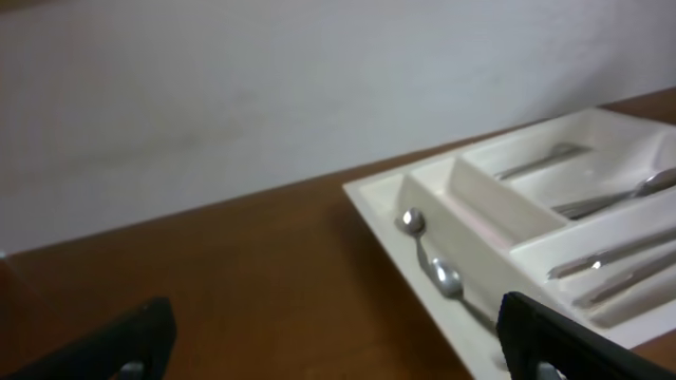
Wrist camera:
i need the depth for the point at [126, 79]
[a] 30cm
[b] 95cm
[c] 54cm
[c] 54cm
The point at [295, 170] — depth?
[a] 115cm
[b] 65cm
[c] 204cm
[b] 65cm
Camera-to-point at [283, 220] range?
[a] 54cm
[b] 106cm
[a] 54cm
